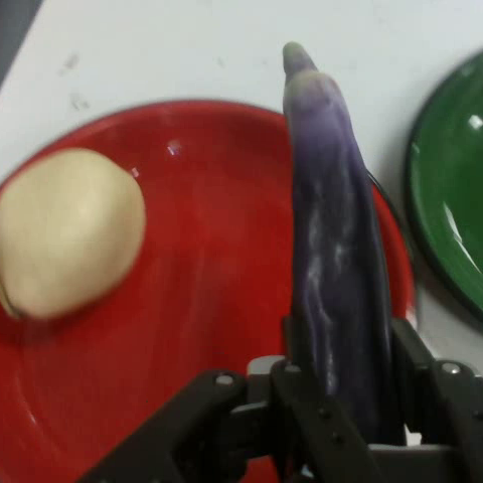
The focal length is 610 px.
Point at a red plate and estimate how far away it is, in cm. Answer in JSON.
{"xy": [41, 397], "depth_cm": 32.0}
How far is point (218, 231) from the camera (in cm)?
35.5
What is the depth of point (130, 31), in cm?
42.7
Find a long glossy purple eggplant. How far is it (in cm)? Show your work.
Position in the image: (341, 296)
Edge pixels: (293, 248), (380, 239)
Apparent span = √((380 − 293)² + (248 − 239)²) = 87 px
Actual span ≈ 2.5 cm
Depth = focal length × actual span ÷ apparent span = 610 × 2.5 ÷ 87 = 17.5 cm
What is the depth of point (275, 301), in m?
0.33
